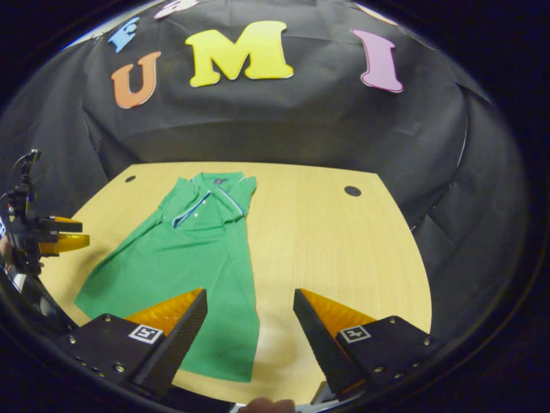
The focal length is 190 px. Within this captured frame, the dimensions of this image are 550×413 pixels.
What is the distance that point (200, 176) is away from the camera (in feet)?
1.787

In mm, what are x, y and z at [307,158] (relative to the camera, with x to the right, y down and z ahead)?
(121, -192, 626)

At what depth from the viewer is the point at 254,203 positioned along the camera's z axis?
45.9 centimetres

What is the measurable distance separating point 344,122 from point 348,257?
1.519 feet

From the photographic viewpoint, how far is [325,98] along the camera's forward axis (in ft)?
1.516

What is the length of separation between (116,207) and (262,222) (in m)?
0.486

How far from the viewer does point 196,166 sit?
64.6cm

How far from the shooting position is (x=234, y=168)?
2.032 ft

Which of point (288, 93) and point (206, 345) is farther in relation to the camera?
point (288, 93)

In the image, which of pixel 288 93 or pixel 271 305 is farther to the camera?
pixel 288 93

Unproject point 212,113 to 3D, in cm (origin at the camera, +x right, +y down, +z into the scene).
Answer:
(-20.6, -37.4, 53.6)

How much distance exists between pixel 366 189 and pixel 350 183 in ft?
0.191

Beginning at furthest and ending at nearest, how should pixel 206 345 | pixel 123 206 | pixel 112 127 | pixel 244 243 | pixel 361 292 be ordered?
pixel 112 127, pixel 123 206, pixel 244 243, pixel 361 292, pixel 206 345

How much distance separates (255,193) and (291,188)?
0.349ft

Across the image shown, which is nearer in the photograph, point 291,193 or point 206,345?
point 206,345

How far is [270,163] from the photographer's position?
0.650m

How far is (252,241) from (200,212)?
162mm

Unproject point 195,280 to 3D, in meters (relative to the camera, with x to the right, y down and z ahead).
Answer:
(-0.136, 0.148, 0.273)

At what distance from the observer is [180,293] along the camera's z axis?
0.249 meters

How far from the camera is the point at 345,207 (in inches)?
17.66

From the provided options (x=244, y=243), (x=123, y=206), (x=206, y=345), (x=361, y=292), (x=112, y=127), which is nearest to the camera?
(x=206, y=345)

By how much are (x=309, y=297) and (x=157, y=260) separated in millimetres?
318

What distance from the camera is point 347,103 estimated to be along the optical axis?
45.8 cm
